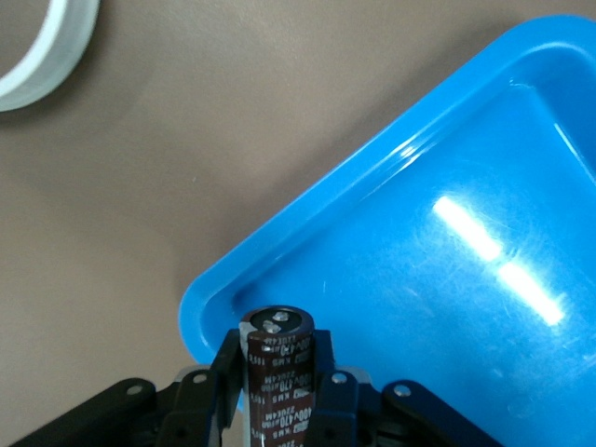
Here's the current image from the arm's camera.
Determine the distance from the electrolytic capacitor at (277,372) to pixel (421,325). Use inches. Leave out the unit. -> 4.8
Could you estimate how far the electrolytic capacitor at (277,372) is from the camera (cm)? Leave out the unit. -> 13.2
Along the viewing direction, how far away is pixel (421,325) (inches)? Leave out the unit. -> 8.7
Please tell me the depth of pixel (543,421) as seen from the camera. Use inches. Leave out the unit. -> 9.0
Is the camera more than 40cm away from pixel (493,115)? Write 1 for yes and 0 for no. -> 0
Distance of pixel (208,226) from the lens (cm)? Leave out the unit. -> 22.4
